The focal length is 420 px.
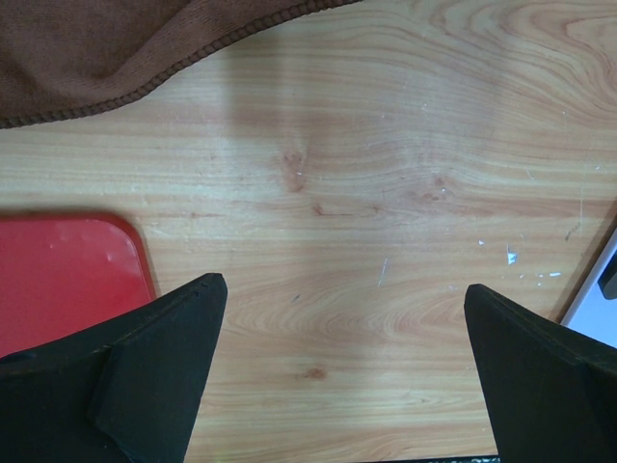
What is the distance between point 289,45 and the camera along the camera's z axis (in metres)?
0.221

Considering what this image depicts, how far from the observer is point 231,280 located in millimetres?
287

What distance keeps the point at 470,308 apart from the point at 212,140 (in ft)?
0.562

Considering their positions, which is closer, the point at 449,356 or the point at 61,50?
the point at 61,50

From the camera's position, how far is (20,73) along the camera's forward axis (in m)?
0.219

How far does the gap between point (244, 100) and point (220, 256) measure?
0.101 metres

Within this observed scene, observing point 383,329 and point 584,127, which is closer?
point 584,127

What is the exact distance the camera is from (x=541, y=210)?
27.0cm

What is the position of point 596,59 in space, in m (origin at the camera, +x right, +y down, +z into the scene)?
(0.167, -0.100, 0.226)

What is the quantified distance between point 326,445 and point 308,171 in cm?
25.7

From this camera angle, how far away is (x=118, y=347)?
3.35 inches

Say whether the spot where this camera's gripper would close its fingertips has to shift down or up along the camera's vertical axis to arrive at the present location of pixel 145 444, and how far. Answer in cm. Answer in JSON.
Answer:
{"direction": "down", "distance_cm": 2.8}

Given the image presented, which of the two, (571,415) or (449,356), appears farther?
(449,356)

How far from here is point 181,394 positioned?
0.116m

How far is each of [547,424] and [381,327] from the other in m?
0.230

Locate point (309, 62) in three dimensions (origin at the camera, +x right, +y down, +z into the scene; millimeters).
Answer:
(1, -91, 225)

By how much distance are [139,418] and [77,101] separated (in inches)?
7.44

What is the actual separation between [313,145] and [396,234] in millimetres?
82

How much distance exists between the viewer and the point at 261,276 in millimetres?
286

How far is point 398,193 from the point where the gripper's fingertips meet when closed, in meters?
0.129

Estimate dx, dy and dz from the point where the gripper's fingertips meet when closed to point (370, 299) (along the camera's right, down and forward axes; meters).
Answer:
(0.033, 0.029, 0.150)

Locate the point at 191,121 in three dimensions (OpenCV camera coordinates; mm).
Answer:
(-64, -61, 238)

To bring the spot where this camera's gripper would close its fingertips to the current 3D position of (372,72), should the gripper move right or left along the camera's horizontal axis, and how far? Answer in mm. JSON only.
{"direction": "right", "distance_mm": 23}

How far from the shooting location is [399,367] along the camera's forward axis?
33.1 centimetres

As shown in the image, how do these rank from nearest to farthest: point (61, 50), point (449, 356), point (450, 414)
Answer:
1. point (61, 50)
2. point (449, 356)
3. point (450, 414)

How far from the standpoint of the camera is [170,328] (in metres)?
0.107

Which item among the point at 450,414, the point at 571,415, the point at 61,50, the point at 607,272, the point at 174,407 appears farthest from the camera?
the point at 450,414
